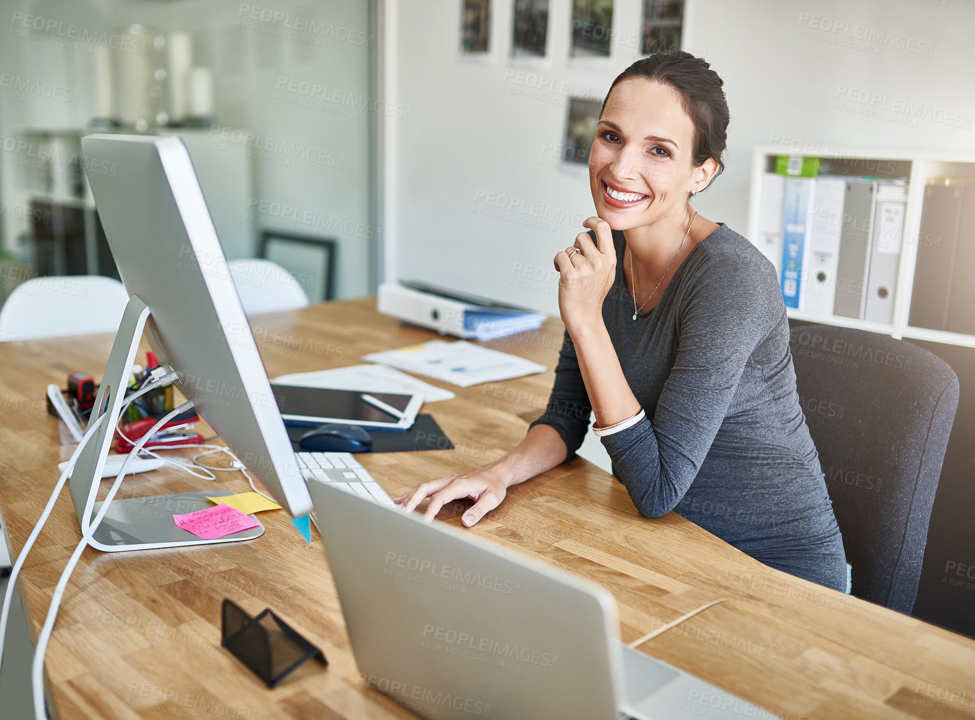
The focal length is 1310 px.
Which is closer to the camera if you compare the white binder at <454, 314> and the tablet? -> The tablet
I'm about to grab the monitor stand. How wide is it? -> 0.20m
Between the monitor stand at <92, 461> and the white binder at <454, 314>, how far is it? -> 1.09m
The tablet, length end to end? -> 0.22m
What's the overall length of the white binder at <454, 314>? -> 0.34m
